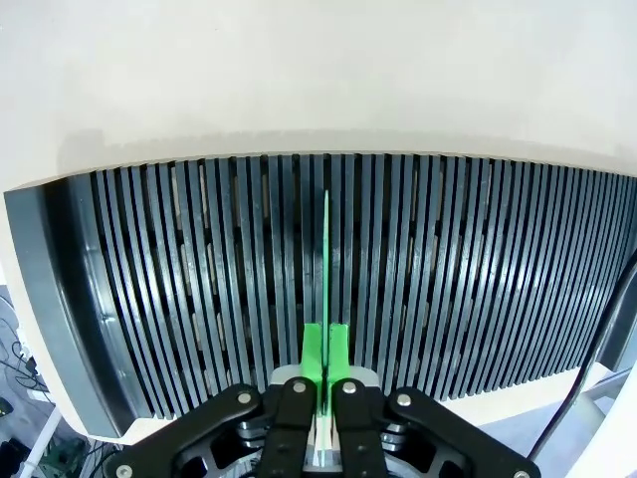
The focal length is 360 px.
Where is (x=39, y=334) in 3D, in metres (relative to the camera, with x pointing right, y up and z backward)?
(-0.225, -0.069, -0.218)

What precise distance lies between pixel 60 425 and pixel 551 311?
2.098 m

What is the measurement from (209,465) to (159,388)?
15.3 centimetres

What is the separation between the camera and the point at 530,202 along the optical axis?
19.5cm

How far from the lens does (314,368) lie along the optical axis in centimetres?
11.9

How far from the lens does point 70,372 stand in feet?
0.582

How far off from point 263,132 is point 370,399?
0.148 m

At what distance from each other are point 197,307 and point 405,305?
0.410ft

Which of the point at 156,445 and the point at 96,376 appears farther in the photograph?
the point at 96,376

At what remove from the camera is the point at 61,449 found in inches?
51.43

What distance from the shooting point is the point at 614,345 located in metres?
0.241

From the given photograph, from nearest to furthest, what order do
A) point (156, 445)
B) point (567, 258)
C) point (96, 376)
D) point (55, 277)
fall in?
point (156, 445) → point (55, 277) → point (96, 376) → point (567, 258)

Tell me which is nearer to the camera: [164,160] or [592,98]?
[164,160]

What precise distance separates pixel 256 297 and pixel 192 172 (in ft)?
0.255

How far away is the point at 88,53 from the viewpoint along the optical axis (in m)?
0.158

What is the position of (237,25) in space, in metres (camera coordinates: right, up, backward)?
(-0.045, 0.123, -0.166)

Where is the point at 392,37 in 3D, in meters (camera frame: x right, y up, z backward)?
(0.043, 0.121, -0.176)

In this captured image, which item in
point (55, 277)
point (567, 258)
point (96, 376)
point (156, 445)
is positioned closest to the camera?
point (156, 445)

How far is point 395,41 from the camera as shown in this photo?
0.177 m

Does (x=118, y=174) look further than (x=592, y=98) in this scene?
No

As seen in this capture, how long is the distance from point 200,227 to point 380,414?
0.426 feet

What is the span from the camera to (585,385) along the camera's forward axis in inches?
12.12

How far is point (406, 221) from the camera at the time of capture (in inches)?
7.51
